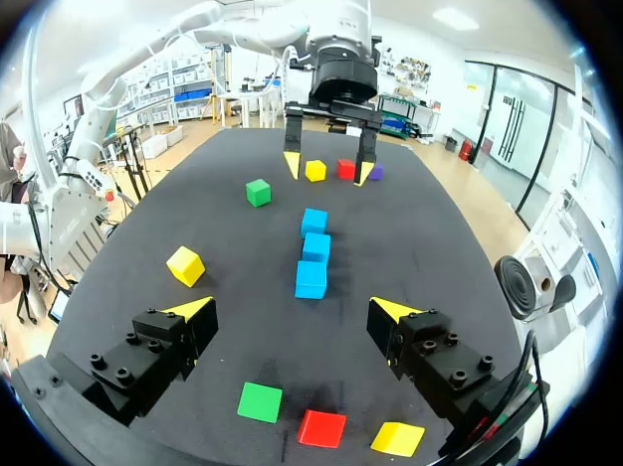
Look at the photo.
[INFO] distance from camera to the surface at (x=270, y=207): 33 centimeters.
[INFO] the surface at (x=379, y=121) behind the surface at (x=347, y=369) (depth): 8 centimeters.
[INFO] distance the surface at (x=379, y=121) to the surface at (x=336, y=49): 12 centimeters.
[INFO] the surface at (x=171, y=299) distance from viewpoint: 19 centimeters.
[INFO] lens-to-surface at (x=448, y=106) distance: 341 centimeters.
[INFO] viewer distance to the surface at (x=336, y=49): 20 centimeters.
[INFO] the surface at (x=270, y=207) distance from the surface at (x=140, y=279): 23 centimeters.
